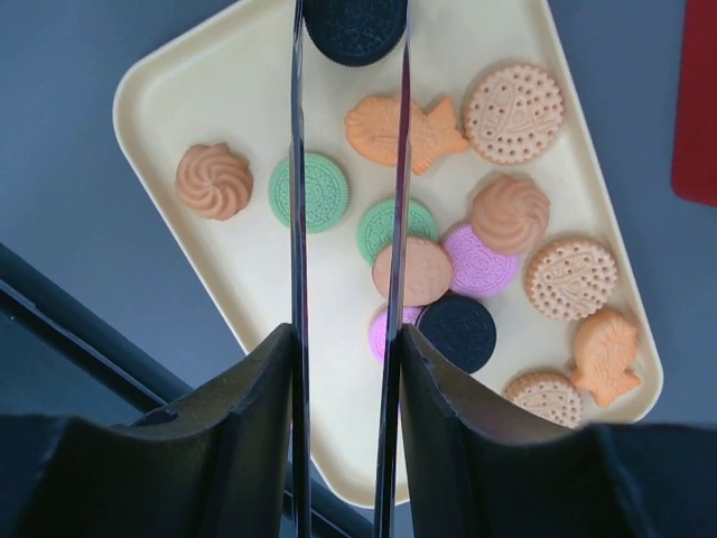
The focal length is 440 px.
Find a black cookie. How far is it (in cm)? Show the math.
Location: (354, 33)
Endpoints: (309, 33), (402, 33)
Size in the image = 402 − 309 = 93 px
Real size ≈ 4.3 cm
Distance from the camera = focal length × real size / size in the image = 440 × 4.3 / 93 = 20.3 cm
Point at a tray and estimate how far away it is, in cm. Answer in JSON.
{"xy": [213, 86], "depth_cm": 22.9}
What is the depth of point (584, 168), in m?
0.228
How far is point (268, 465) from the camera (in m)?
0.092
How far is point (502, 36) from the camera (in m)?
0.214
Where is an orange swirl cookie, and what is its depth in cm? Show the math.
Location: (511, 212)
Endpoints: (482, 240), (539, 191)
Size in the image = √((539 − 482)² + (240 − 191)²) = 75 px
Real size ≈ 3.9 cm
Distance from the camera = focal length × real size / size in the image = 440 × 3.9 / 75 = 22.9 cm
